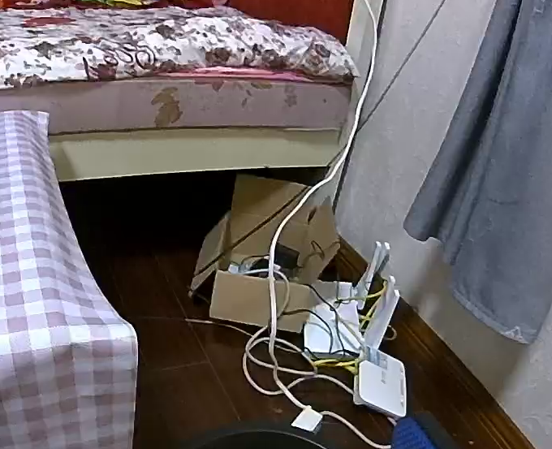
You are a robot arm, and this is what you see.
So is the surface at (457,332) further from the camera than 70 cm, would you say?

Yep

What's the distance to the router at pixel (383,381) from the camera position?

About 89.5 cm

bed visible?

Yep

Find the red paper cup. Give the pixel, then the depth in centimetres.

No red paper cup in this image

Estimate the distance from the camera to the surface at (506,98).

About 63.8 cm

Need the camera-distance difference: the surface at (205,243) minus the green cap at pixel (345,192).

Not in frame

